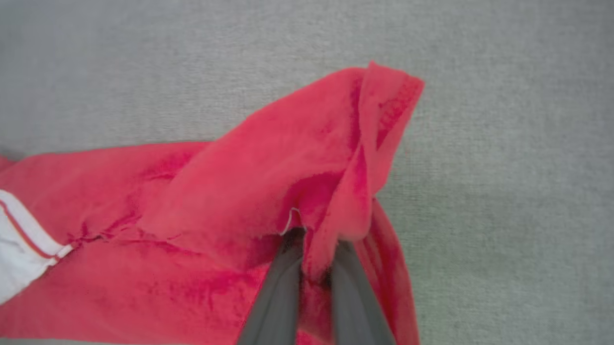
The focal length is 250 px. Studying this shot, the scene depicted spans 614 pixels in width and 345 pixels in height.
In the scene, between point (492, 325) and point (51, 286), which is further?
point (51, 286)

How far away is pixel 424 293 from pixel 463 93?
0.126 metres

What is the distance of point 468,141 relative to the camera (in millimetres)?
149

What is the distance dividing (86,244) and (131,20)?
213 mm

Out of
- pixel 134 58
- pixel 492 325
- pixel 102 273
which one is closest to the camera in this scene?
pixel 492 325

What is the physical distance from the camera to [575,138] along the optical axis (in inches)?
5.43

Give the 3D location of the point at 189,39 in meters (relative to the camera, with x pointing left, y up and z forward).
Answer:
(0.102, 0.116, 0.211)

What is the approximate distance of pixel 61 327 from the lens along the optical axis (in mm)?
179

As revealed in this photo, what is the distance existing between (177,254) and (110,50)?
0.701ft

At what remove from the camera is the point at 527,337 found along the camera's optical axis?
124 millimetres

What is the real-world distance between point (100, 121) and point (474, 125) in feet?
0.958

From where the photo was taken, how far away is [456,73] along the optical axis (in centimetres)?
15.8

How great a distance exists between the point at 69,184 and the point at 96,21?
188mm

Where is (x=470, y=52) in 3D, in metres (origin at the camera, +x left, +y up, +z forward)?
(-0.110, 0.081, 0.160)

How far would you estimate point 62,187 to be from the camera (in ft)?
0.602

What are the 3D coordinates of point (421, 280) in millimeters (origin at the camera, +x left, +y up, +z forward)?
(-67, -63, 142)

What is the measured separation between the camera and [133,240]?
0.169 meters

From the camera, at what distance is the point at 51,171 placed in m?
0.196

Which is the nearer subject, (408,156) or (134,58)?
(408,156)

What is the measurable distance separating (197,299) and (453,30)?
0.814ft

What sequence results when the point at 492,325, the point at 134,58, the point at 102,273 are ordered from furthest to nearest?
the point at 134,58
the point at 102,273
the point at 492,325

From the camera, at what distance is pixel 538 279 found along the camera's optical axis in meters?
0.127

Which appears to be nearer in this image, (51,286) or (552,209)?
(552,209)
